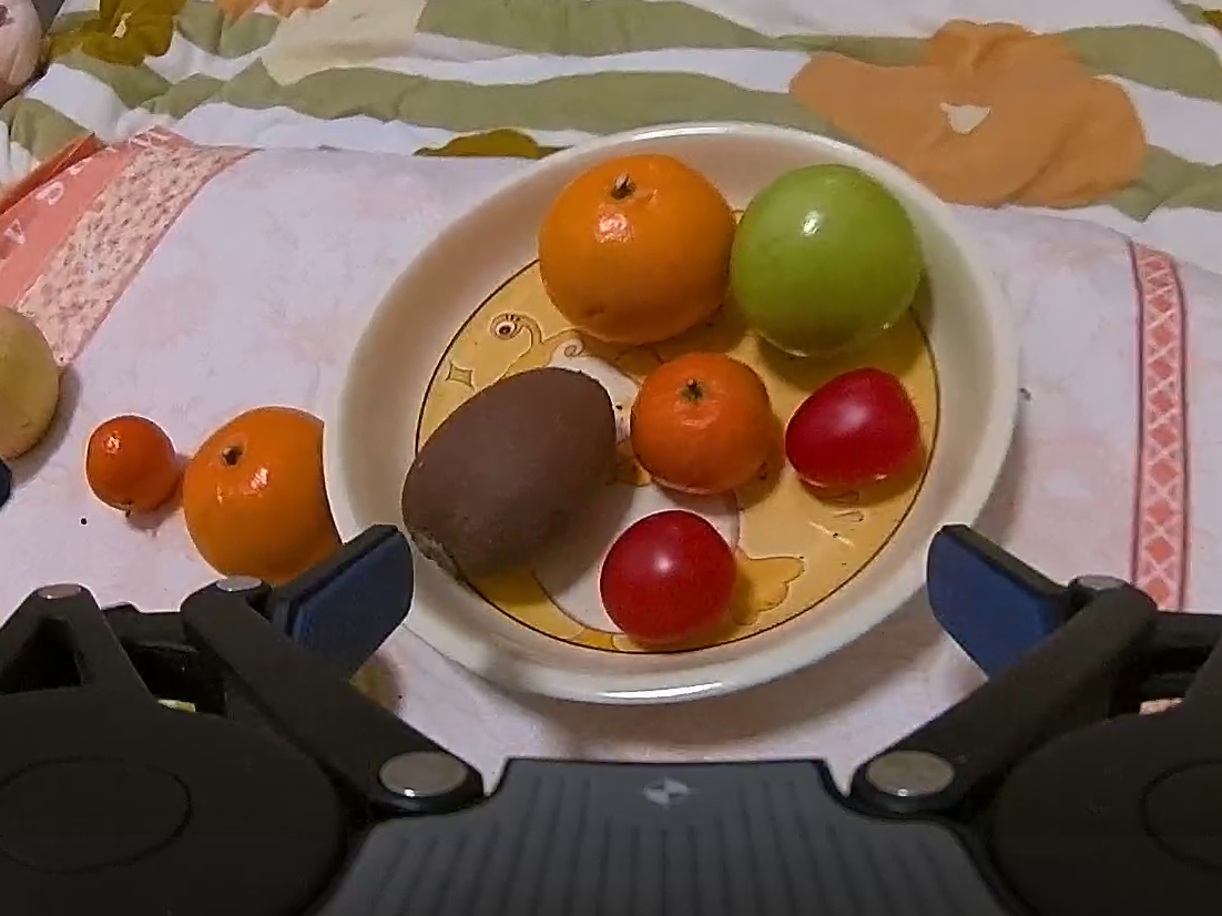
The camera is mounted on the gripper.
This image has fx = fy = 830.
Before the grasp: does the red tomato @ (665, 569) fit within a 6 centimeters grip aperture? Yes.
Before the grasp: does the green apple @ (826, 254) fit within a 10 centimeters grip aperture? Yes.
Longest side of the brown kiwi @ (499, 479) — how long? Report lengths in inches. It's about 2.6 inches long.
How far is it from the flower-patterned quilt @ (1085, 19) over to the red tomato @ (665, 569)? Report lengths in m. I get 0.637 meters.
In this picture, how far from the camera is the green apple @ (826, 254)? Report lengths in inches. Close to 8.6 inches.
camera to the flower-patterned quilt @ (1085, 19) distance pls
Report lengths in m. Looks like 0.601 meters.
